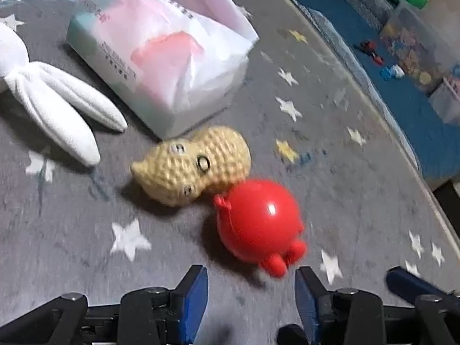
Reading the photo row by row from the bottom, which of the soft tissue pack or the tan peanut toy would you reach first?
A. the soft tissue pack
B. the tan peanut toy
B
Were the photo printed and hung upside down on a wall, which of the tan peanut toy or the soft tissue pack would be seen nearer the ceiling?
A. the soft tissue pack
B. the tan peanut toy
B
